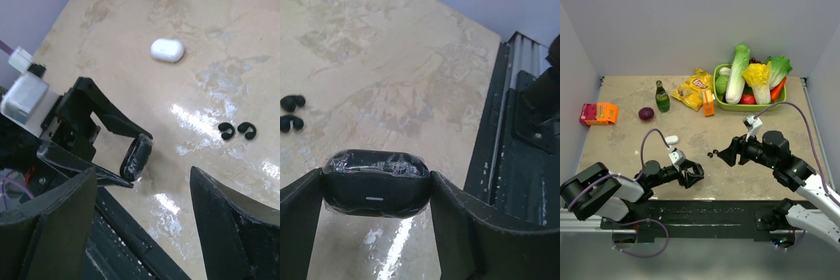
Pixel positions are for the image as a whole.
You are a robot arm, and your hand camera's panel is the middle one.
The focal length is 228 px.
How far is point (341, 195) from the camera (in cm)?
12.8
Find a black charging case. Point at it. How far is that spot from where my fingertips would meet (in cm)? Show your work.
Where the fingertips would meet: at (376, 179), depth ≈ 14.8 cm
Black charging case: at (374, 184), depth ≈ 12.7 cm
Ahead = object depth − fingertip depth = 12.7 − 14.8 = -2.1 cm
Right of the fingertips ≈ 0.0 cm
Down from the fingertips ≈ -0.1 cm
Total distance = √(ahead² + right² + down²) = √((-2.1)² + 0.0² + (-0.1)²) = 2.1 cm
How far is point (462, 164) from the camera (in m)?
0.288
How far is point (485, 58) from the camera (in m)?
0.464
